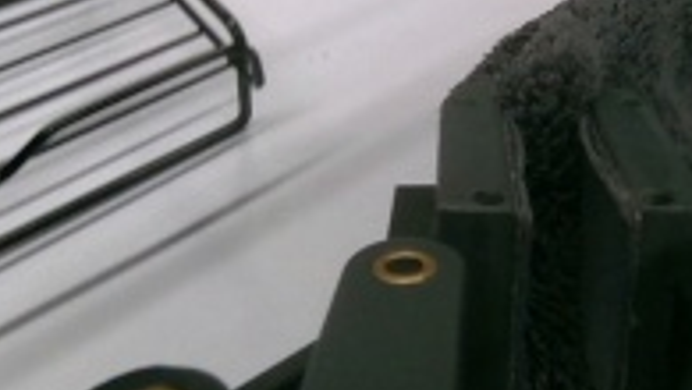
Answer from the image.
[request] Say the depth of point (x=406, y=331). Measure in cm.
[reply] 6.3 centimetres
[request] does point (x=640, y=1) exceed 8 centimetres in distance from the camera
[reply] yes
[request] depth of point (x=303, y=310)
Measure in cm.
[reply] 23.4 centimetres
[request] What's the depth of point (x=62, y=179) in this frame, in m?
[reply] 0.261 metres
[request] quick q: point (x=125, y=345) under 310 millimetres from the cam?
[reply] yes
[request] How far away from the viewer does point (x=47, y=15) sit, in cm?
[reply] 30.6 centimetres
